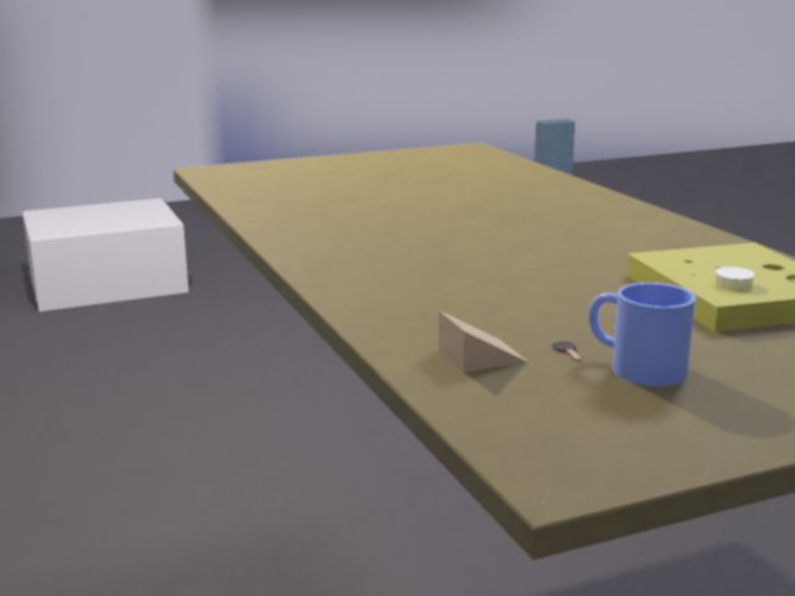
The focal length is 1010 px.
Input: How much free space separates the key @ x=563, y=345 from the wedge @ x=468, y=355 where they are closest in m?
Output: 0.043
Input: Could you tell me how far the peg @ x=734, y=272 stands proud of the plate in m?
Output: 0.015
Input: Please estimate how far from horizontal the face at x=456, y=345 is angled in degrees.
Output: 90
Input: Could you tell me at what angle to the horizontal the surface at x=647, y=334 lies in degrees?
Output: 90
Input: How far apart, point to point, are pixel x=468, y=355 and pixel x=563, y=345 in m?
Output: 0.126
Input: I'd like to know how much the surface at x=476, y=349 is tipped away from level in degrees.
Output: 90
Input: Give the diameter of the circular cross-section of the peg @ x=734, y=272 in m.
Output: 0.044
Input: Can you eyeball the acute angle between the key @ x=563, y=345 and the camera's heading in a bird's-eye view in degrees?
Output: 13
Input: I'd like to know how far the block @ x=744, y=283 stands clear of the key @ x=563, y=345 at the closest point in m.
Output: 0.175
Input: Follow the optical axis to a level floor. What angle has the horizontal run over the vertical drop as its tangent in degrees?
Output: 71
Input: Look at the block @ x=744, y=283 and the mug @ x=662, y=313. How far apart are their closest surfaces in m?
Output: 0.112
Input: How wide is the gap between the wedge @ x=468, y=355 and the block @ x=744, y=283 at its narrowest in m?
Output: 0.241
